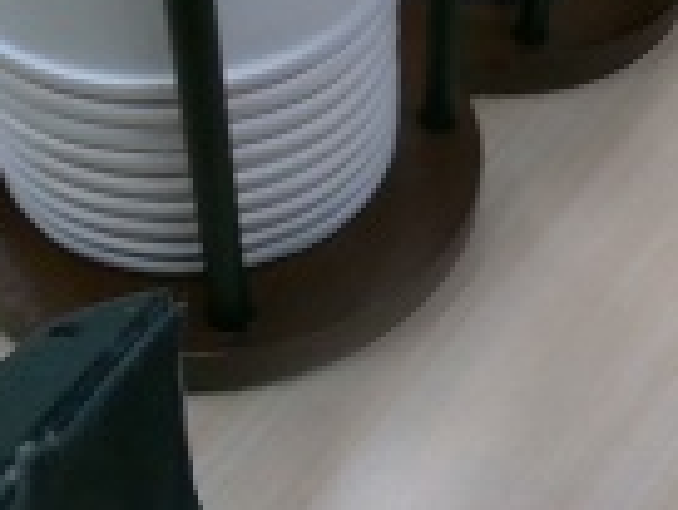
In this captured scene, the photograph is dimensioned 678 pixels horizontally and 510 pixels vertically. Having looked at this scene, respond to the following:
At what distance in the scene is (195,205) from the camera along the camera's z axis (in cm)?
16.8

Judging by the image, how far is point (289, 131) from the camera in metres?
0.180

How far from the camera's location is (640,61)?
257 millimetres

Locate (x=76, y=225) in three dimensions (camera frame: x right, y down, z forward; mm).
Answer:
(-44, -5, 193)

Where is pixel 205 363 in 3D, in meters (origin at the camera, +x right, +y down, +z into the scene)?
(-0.022, 0.019, 0.188)

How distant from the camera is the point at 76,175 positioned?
0.183 meters

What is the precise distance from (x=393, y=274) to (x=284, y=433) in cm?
3.5

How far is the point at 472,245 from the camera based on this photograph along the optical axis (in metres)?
0.217

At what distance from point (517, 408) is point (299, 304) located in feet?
0.142

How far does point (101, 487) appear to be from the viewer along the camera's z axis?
3.30 inches

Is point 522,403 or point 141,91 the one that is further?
point 522,403

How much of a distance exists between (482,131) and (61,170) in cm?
9.7

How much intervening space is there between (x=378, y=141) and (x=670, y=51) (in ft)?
0.326

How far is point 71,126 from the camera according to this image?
0.572ft

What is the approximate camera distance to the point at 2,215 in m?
0.207

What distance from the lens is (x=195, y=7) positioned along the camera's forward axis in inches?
5.47

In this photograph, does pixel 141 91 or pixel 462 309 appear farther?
pixel 462 309

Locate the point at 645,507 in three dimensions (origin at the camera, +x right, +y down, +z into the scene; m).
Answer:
(0.052, 0.043, 0.177)

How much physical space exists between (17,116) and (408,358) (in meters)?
0.078

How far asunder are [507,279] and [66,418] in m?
0.142

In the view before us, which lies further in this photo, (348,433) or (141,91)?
(348,433)
